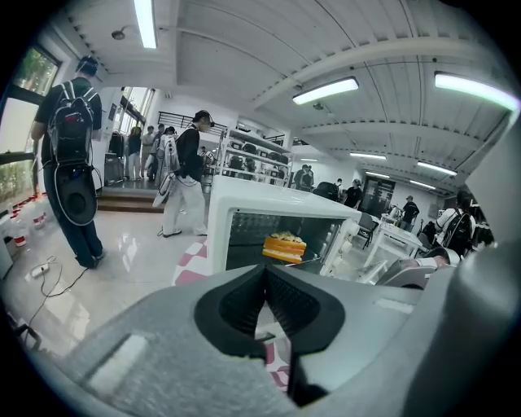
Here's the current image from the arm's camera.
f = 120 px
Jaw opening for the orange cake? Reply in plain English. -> About 3.0 inches, judging by the image.
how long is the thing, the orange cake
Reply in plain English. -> 4.3 inches end to end.
